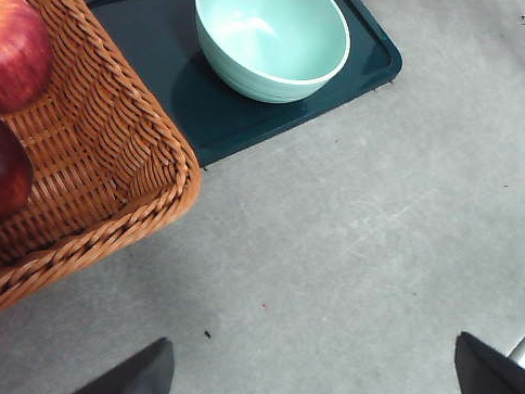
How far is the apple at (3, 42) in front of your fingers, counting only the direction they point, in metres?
0.178
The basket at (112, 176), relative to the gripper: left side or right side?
left
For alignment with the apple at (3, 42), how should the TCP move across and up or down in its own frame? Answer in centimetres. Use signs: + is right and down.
-16.8, -7.3
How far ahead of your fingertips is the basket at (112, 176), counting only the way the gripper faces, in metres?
0.211
